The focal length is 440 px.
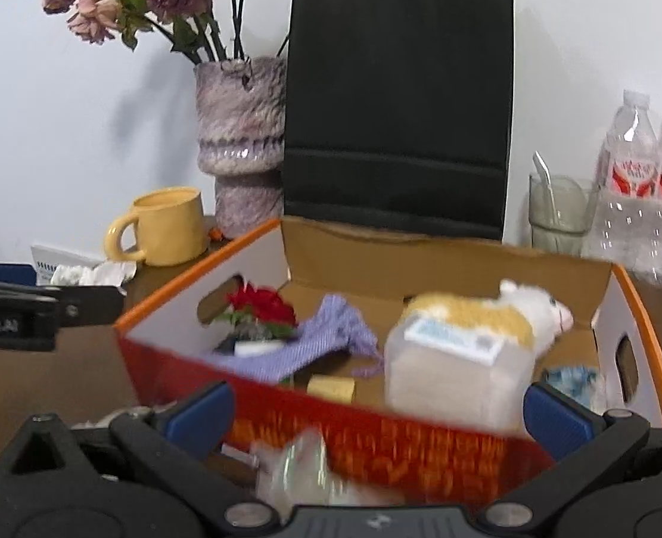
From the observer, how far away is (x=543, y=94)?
0.461 meters

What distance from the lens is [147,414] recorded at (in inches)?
3.78

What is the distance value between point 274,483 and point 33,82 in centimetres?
116.5

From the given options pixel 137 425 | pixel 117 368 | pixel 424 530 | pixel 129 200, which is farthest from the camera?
pixel 129 200

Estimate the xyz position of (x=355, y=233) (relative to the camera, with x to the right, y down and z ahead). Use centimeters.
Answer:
(2.3, -3.3, 41.9)

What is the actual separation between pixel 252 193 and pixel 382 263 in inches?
9.29

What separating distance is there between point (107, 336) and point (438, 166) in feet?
1.224

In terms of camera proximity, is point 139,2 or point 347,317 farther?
point 139,2

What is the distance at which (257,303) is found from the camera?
0.314 metres

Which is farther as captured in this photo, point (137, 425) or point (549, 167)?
point (549, 167)

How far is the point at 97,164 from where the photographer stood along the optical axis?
84.9 cm

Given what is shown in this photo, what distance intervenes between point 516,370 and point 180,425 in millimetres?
184

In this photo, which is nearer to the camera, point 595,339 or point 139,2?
point 595,339

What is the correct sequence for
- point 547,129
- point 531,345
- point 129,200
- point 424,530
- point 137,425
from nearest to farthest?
point 424,530, point 137,425, point 531,345, point 547,129, point 129,200

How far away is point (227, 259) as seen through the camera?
0.373 m

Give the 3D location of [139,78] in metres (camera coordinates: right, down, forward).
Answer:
(-0.364, -0.350, 0.717)

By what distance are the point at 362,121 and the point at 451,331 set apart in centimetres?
28.9

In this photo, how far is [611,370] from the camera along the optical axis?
0.279m

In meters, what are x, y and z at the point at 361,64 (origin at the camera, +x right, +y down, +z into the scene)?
(0.028, -0.220, 0.441)

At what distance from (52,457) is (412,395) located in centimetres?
21.8

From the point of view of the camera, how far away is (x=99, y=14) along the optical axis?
1.350 ft

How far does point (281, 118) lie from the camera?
543 millimetres

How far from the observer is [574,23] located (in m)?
0.408
